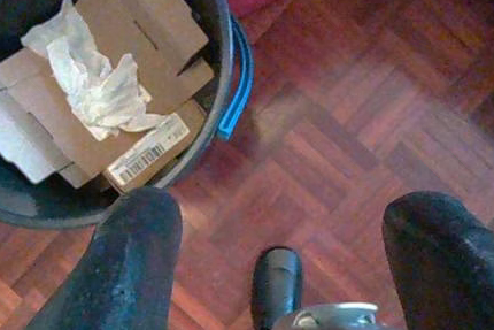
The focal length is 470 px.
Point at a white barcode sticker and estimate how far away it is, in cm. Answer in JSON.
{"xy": [171, 132], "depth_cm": 48.3}
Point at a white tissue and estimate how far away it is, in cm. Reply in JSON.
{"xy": [105, 96], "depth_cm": 49.9}
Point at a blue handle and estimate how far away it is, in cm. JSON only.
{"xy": [232, 113], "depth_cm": 38.3}
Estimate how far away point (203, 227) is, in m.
0.648
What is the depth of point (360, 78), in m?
0.649
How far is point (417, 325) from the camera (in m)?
0.089
